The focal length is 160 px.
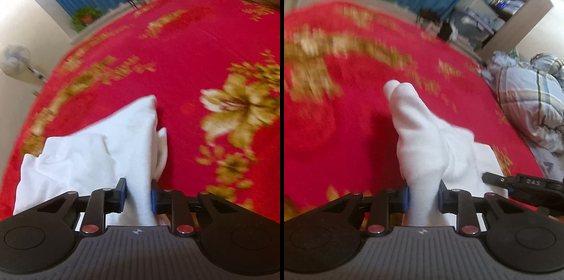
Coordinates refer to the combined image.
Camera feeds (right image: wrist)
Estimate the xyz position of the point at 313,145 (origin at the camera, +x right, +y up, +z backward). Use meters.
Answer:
(-0.143, -0.006, -0.172)

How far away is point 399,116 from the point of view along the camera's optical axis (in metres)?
0.168

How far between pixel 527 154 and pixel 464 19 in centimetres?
189.1

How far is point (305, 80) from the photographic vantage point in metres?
0.218

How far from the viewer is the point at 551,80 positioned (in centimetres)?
80.7

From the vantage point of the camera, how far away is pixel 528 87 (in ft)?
2.625

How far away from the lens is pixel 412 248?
0.048 meters

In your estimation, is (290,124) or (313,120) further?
(313,120)

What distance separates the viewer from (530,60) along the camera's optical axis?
1271 millimetres

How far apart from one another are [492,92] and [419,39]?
25.58 inches

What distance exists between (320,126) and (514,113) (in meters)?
0.995

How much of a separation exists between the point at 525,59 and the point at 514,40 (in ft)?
2.460

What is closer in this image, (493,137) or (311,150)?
(311,150)

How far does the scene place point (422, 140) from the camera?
0.157 m

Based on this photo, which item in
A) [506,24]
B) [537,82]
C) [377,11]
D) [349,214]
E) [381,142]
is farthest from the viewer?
[506,24]

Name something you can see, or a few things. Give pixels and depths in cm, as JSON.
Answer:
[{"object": "red floral bed", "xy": [320, 133], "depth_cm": 18.9}, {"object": "white garment", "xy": [428, 150], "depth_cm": 15.4}]

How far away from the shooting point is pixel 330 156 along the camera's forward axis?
179 mm

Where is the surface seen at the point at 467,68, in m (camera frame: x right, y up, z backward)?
(0.346, 0.573, -1.149)
